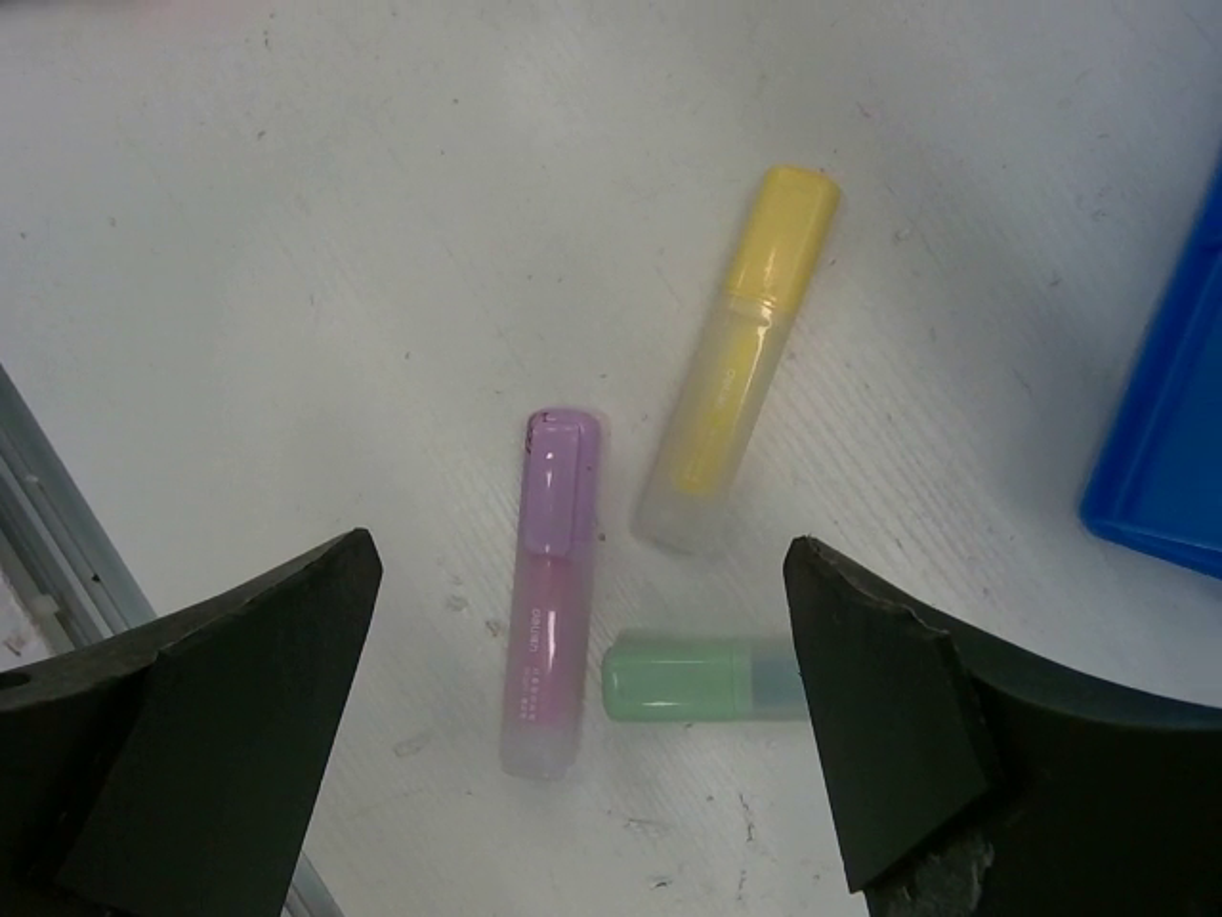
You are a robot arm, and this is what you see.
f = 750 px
Is the yellow highlighter located at (745, 335) more than 5.6 cm wide, edge to edge?
nope
Which of the purple highlighter located at (548, 625) and the blue tray is at the front, depth-wise?
the blue tray
Compute the depth of the yellow highlighter located at (745, 335) in camera coordinates. Use centimeters.
22 cm
